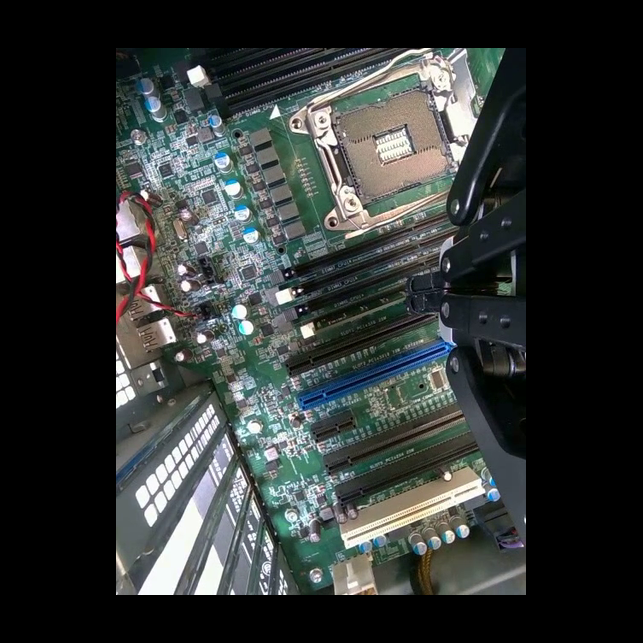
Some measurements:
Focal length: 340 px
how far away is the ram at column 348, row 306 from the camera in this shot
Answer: About 190 mm
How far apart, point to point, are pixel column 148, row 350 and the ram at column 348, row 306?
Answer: About 108 mm
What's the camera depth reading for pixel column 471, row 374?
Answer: About 93 mm
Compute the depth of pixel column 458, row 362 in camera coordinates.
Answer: About 98 mm
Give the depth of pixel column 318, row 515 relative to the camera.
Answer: About 200 mm
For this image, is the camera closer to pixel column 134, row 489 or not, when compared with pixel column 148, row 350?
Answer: Yes
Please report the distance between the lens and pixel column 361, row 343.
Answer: About 190 mm
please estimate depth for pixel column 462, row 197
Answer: About 97 mm
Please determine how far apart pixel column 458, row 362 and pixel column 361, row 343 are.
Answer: About 94 mm
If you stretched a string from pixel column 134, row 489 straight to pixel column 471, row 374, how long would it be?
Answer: About 101 mm
